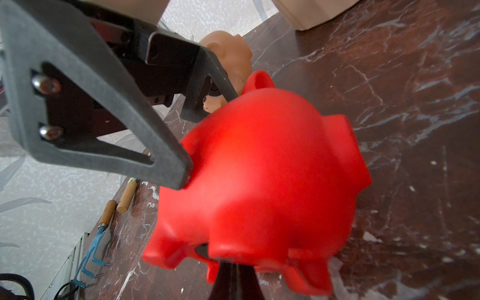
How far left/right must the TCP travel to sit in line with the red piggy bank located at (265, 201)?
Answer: 12 millimeters to the right
